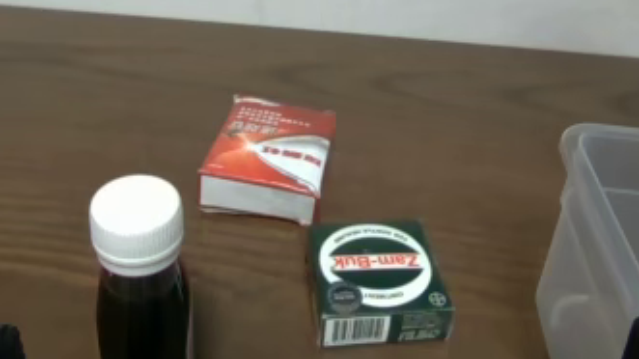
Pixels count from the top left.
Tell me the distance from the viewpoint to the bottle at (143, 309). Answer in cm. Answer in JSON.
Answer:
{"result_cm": 20.8}
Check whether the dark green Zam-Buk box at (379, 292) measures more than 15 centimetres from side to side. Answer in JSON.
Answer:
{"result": false}
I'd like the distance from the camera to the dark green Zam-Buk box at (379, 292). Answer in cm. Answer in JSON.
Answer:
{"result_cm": 29.5}
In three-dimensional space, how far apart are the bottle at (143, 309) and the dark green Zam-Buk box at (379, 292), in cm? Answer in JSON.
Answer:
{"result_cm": 12.5}
